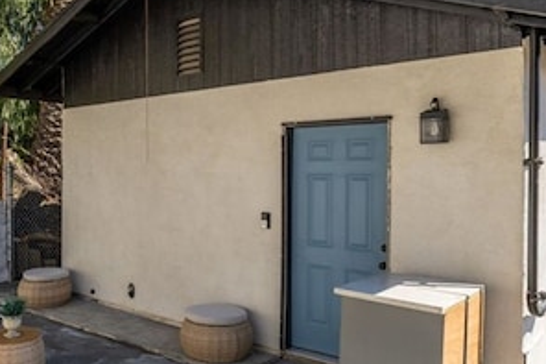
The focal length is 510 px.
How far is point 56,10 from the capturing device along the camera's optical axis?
9279 millimetres

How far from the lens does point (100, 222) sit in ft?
22.4

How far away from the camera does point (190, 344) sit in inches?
197

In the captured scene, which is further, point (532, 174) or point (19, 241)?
point (19, 241)

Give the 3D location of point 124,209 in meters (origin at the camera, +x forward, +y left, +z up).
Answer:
(6.55, 2.00, -0.37)

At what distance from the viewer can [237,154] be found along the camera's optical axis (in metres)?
5.58

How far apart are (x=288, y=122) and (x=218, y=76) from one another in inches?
41.2

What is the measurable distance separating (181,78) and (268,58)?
1194 mm

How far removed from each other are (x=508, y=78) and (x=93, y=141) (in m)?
4.98

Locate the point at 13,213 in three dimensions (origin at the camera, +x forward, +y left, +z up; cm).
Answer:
(802, 444, -54)

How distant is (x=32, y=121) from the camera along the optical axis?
10605 mm

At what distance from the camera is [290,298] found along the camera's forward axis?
537 centimetres

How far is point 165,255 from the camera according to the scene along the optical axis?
6.17m

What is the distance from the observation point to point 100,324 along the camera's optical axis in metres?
5.90

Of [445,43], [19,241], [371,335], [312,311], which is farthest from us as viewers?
[19,241]

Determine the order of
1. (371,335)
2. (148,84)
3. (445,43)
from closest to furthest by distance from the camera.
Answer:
(371,335)
(445,43)
(148,84)

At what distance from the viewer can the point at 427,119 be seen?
14.6ft

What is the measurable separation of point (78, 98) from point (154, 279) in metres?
2.87

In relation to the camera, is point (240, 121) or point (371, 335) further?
point (240, 121)

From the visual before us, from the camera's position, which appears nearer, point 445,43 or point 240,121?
point 445,43

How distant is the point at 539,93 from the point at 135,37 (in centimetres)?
436

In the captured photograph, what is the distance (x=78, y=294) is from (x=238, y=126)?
3661 millimetres

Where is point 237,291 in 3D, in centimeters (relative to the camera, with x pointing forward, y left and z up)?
(564, 44, -119)
